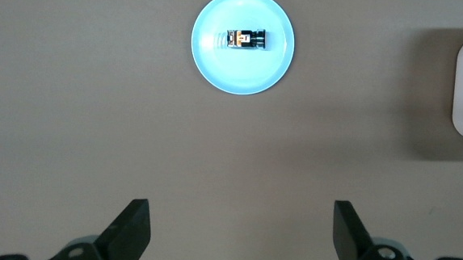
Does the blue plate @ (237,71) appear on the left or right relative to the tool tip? left
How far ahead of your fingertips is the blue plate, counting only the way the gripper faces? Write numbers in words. forty-three centimetres
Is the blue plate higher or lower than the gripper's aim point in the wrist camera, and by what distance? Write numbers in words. eight centimetres up
